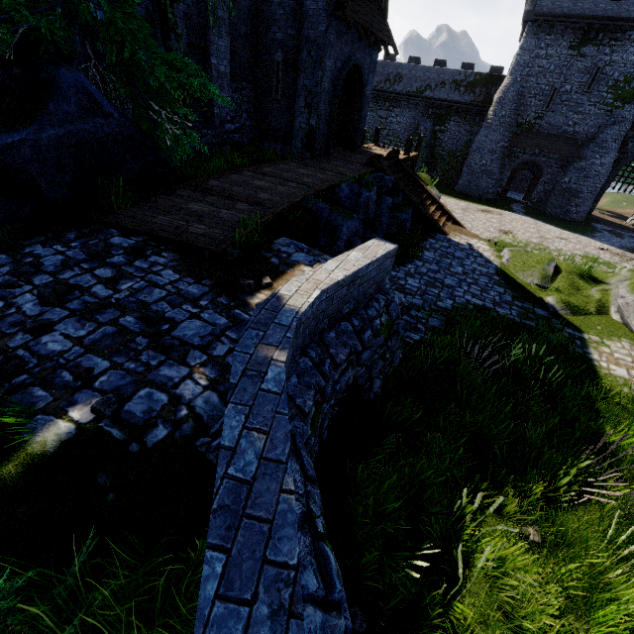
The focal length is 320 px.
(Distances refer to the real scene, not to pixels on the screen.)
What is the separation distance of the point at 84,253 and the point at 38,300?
4.01ft

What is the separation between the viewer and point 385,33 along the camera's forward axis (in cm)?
1492

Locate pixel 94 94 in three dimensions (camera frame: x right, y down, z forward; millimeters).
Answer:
(-3774, -3774, 5379)

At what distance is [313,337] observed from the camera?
431 centimetres

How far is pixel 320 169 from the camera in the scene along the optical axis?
12469 millimetres

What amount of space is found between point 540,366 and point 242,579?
823 centimetres

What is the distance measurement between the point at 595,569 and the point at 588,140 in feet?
121

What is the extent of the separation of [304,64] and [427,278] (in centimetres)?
974

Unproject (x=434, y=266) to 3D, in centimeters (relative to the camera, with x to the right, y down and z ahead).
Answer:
(421, -179, 1136)

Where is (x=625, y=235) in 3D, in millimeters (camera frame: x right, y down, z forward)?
(27849, -7376, 28609)

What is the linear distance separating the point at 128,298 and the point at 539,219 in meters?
34.3

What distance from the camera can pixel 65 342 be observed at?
3.51 m

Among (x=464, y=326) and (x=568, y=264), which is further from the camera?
(x=568, y=264)

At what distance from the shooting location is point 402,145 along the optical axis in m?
37.7

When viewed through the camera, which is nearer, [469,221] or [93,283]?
[93,283]

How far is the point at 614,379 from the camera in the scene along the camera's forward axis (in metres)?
6.83

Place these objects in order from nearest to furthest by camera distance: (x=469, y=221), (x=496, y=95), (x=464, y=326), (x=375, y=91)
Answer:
(x=464, y=326), (x=469, y=221), (x=496, y=95), (x=375, y=91)

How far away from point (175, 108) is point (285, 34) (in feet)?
27.6

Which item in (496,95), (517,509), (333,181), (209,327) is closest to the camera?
(209,327)

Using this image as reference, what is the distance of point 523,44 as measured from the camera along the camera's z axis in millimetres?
27219

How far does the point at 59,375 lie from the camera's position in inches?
123

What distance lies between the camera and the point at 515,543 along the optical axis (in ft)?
13.9

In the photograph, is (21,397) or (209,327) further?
(209,327)
